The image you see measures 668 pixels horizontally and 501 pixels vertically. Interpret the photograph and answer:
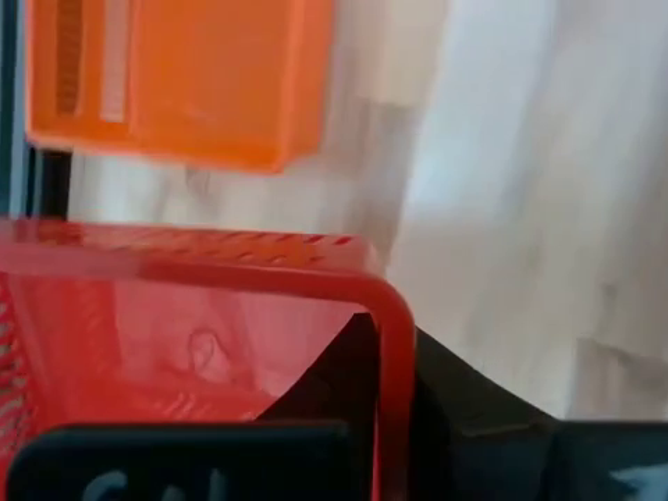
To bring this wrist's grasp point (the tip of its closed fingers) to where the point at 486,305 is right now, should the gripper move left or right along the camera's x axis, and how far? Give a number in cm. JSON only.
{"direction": "right", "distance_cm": 6.2}

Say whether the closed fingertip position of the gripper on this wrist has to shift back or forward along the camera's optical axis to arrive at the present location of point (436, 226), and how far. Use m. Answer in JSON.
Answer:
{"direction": "forward", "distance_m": 0.108}

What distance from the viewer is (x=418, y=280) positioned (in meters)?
0.223

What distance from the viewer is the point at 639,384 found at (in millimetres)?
192

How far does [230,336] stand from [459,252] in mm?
115

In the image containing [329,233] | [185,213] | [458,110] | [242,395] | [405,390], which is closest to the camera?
[405,390]

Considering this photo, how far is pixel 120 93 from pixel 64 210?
0.100 meters

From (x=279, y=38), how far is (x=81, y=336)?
172mm

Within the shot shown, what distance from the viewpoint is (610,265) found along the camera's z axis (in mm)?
192

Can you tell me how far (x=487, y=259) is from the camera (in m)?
0.210

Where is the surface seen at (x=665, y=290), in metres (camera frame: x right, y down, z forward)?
(0.137, 0.016, 0.185)

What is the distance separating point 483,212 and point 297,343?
11.0cm

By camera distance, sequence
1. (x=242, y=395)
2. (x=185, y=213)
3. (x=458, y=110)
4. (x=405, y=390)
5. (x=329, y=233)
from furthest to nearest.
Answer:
(x=185, y=213)
(x=329, y=233)
(x=458, y=110)
(x=242, y=395)
(x=405, y=390)

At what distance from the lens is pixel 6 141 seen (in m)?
0.320

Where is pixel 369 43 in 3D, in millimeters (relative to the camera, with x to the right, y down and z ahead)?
(17, -101, 220)

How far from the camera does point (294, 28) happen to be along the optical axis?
0.173 meters

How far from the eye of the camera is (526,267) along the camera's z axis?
0.669 ft

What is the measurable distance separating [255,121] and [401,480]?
209mm

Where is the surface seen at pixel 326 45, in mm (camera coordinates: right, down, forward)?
(-4, -98, 216)

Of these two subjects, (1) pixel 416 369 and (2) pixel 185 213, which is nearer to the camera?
(1) pixel 416 369

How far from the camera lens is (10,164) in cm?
31.9

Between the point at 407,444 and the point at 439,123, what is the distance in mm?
170

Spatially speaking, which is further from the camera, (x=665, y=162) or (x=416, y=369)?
(x=665, y=162)

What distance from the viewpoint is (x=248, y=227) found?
25.8 centimetres

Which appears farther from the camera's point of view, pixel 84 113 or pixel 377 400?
pixel 84 113

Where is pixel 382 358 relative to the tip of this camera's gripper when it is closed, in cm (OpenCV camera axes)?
(-0.2, -0.2, -3.5)

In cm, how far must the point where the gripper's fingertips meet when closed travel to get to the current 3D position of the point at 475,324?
12.2
